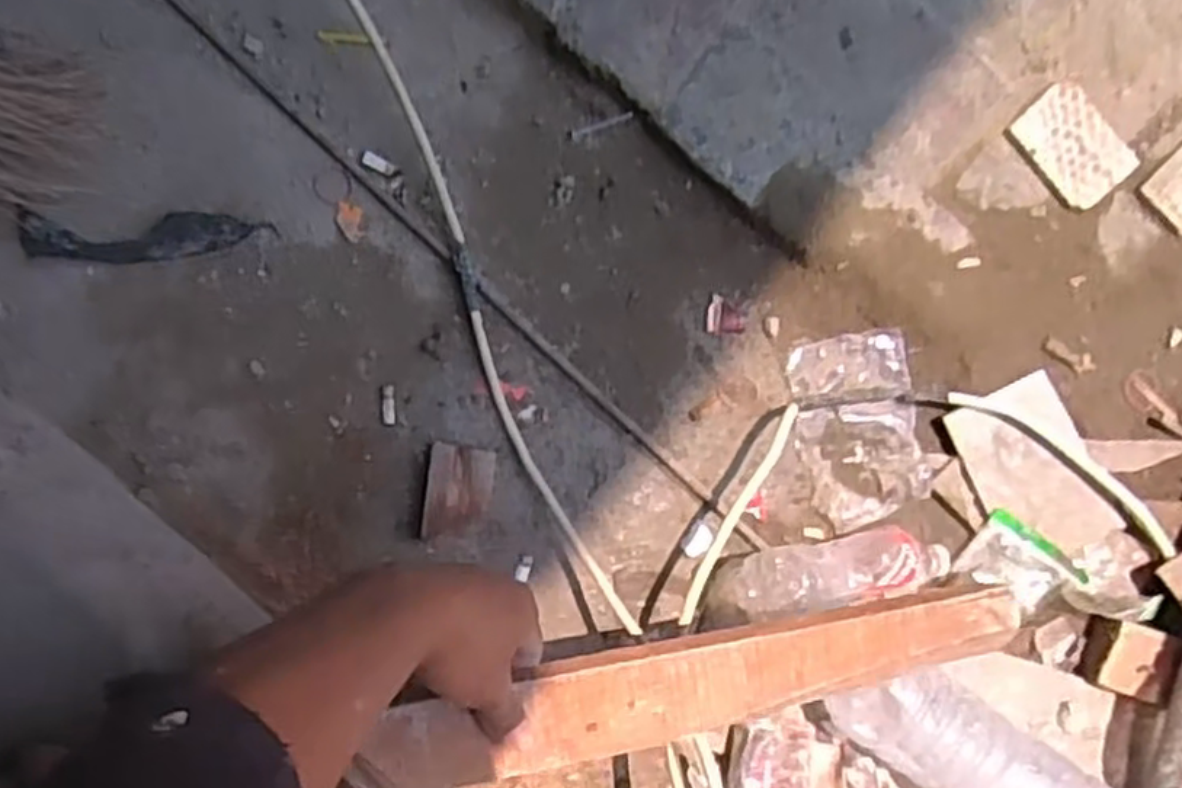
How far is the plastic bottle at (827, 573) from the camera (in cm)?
76.6
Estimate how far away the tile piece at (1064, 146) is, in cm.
79.2
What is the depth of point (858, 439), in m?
0.819
